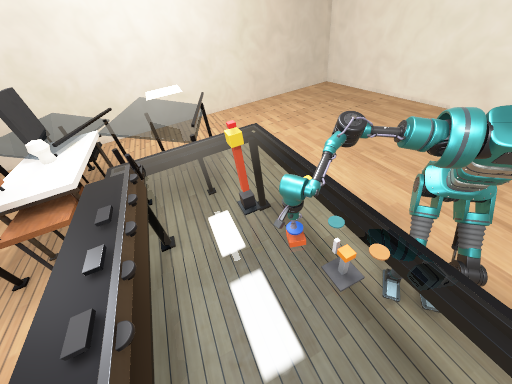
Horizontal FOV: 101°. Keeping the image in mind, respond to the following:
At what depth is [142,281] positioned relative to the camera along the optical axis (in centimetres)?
67.4

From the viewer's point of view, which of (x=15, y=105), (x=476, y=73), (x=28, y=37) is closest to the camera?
(x=15, y=105)

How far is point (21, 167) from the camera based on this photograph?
6.467 ft

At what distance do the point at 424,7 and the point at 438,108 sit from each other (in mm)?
1420

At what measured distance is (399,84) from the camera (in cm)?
367.4

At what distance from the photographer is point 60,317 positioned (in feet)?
1.767

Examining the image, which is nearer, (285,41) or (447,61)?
(447,61)

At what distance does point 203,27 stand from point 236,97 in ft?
4.290

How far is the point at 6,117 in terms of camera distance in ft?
6.360

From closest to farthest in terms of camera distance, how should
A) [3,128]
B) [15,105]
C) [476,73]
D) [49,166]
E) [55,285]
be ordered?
[55,285], [49,166], [15,105], [476,73], [3,128]

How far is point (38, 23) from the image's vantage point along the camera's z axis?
2.928 m

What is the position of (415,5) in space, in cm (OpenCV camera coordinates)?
(233.1, -272.5, 307.2)

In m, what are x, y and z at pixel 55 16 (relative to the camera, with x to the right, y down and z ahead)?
(-2.818, -2.467, 2.955)

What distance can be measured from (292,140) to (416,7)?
2.655 metres

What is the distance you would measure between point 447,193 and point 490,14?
3222 mm

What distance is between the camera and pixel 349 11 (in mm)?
4033

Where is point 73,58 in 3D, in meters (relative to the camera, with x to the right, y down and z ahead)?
(-2.820, -2.063, 3.249)

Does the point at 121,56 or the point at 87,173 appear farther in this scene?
the point at 121,56

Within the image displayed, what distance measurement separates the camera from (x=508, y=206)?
1694 mm

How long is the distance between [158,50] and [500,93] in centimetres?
496.4

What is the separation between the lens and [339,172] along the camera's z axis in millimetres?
2338

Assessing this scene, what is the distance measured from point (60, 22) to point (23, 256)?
10.648ft

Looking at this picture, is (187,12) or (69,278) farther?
(187,12)
